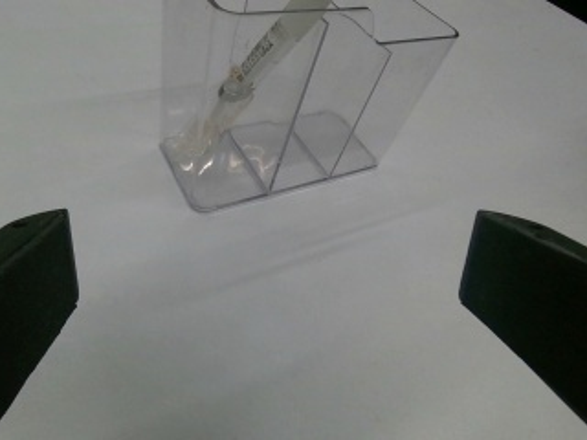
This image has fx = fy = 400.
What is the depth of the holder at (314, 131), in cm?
20.6
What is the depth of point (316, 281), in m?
0.19
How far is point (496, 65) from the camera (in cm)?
38.0
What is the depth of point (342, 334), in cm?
17.4
